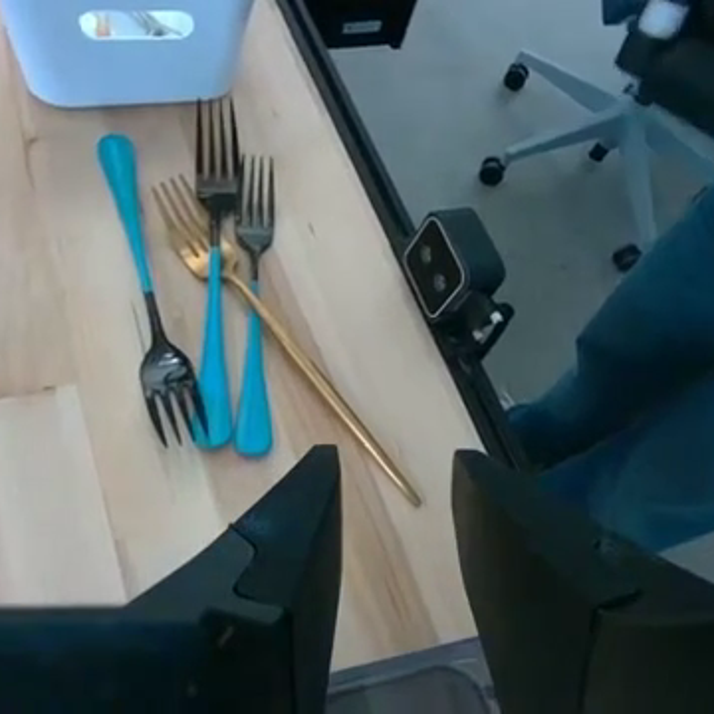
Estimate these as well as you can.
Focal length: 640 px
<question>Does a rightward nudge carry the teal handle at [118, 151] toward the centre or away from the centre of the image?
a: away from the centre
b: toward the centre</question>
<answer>b</answer>
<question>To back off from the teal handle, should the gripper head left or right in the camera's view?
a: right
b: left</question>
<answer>a</answer>
